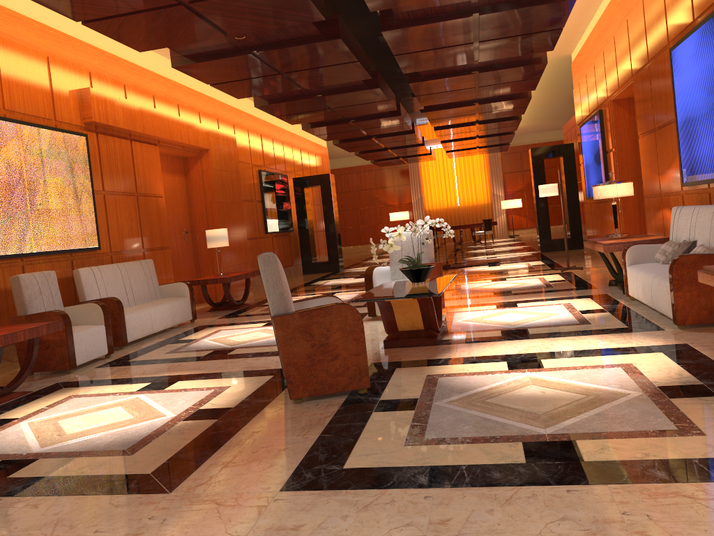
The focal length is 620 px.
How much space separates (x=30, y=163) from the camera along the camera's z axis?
6.68m

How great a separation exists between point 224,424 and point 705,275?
3020 mm

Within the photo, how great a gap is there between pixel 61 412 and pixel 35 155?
3562mm

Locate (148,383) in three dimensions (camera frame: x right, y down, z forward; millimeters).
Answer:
(-1674, 1127, 4969)

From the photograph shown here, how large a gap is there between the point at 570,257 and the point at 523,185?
45.2ft

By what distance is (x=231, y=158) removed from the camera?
12.0 metres

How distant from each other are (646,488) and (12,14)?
7411 mm

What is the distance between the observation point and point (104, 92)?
26.3 ft

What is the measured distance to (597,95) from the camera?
10.6m

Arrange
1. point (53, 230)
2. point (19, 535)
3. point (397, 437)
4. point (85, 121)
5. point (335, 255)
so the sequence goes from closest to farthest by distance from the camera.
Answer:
point (19, 535)
point (397, 437)
point (53, 230)
point (85, 121)
point (335, 255)

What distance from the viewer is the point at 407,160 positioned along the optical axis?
22334mm

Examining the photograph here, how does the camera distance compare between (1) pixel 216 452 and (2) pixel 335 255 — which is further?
(2) pixel 335 255

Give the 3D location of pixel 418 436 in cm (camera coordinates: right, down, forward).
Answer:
(31, 97, 309)

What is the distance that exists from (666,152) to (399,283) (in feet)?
11.9

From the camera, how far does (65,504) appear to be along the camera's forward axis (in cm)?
271

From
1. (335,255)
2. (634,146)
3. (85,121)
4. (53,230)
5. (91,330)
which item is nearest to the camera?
(91,330)

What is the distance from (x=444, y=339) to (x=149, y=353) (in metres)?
3.08

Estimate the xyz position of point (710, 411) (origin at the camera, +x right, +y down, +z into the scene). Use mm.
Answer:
(1720, 818, 3009)

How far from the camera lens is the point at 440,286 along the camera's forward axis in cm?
530

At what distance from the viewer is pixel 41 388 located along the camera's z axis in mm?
5224

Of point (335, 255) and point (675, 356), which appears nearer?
point (675, 356)

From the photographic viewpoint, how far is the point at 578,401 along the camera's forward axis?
3.37m
